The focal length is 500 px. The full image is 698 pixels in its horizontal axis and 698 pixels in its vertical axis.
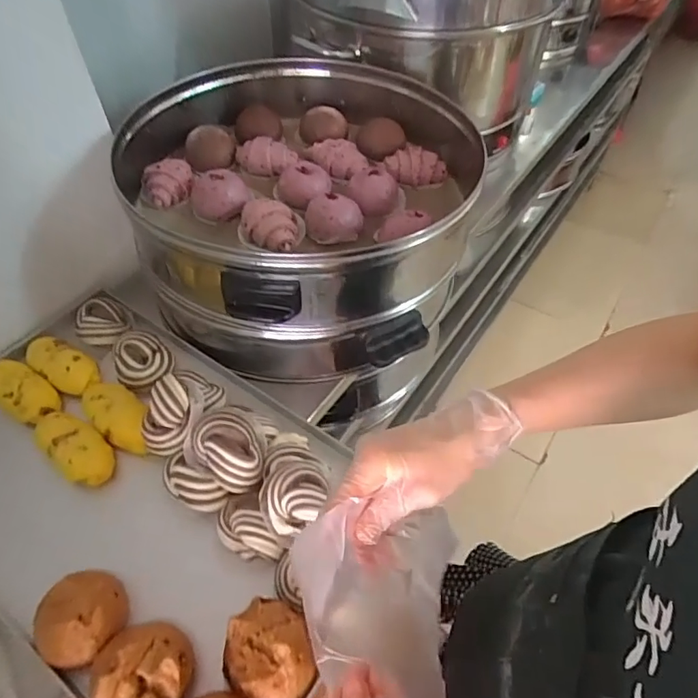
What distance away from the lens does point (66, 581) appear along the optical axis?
495 mm

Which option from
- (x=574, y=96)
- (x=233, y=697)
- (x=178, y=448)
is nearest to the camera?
(x=233, y=697)

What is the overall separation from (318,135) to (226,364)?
1.502ft

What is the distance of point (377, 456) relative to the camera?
340 millimetres

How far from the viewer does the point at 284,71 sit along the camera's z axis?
0.841 metres

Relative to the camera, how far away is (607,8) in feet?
4.579

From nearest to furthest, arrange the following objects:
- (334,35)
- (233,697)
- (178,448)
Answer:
(233,697), (178,448), (334,35)

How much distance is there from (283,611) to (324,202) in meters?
0.504

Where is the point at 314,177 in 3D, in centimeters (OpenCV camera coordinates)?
(-5.1, -25.6, 74.7)

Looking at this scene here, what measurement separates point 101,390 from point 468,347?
1005 millimetres

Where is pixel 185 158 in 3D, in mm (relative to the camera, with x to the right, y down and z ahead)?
(-265, -309, 811)

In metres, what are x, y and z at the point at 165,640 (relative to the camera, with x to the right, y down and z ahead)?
(-0.174, 0.275, 0.472)

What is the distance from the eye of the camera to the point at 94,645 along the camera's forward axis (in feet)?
1.565

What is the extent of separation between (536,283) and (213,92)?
1.512 metres

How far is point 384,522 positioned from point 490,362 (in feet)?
5.702

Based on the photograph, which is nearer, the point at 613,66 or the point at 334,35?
the point at 334,35

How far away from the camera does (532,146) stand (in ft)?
3.675

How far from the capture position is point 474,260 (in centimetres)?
115.4

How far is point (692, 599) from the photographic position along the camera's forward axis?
0.240 meters

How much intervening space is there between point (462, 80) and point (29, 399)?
1094 mm

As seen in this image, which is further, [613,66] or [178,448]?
[613,66]

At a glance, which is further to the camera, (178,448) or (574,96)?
(574,96)

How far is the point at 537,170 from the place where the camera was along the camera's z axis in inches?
47.52
